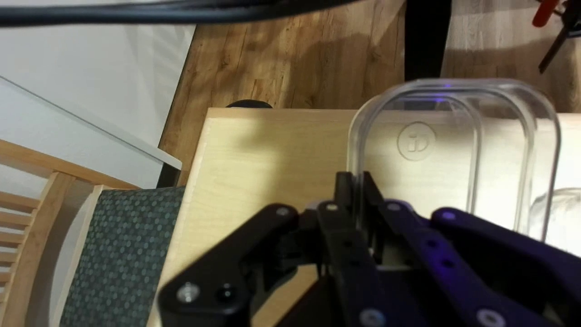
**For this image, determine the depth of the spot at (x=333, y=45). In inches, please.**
57.4 inches.

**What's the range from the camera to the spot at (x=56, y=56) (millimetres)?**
1056 millimetres.

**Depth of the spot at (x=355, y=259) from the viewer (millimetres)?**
92 millimetres.

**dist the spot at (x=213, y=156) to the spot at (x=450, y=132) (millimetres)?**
377 millimetres.

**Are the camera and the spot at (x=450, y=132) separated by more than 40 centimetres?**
No.

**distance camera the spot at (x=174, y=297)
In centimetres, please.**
8.4 centimetres.

